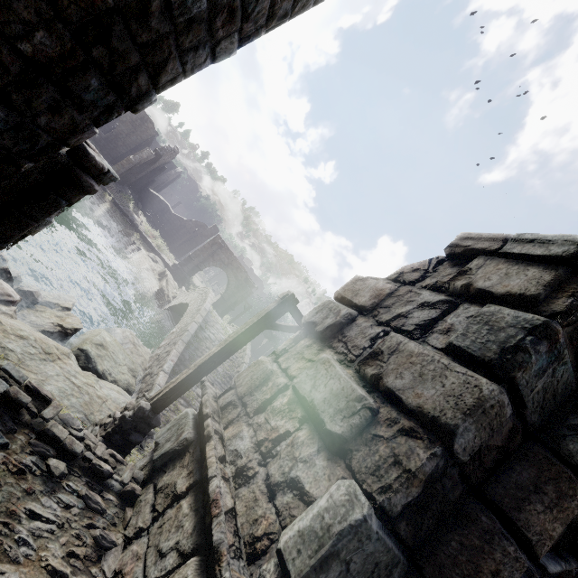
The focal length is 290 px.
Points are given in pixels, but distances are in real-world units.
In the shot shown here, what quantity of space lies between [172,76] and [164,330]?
768 inches

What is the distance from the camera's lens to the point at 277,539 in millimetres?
2020

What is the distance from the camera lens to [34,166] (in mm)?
3488

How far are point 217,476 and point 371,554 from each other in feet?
4.37

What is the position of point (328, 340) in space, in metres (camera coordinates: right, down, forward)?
(0.49, 0.64, 3.60)

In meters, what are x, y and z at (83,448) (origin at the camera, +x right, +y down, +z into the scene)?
(-2.16, 1.68, 3.04)

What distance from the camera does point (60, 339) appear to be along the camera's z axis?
854 cm

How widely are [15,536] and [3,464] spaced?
1.85 feet

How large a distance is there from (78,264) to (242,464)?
18617mm

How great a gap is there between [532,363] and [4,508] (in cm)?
409

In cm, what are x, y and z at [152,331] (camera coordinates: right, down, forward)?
(-947, 297, 2000)

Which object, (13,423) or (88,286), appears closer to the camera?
(13,423)

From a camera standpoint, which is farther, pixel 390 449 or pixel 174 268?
pixel 174 268

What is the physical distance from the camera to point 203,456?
307 centimetres

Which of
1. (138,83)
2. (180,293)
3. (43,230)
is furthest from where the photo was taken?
(180,293)

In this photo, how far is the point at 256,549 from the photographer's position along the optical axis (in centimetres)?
205

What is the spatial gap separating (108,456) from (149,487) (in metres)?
0.58

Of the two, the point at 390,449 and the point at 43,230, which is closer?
the point at 390,449

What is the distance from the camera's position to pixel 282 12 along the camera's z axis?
317cm

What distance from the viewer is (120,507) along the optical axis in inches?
120

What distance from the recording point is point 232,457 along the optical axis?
9.52 feet

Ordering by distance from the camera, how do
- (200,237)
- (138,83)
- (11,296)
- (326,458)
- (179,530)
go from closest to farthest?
1. (326,458)
2. (179,530)
3. (138,83)
4. (11,296)
5. (200,237)

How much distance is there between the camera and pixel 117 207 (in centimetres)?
2734
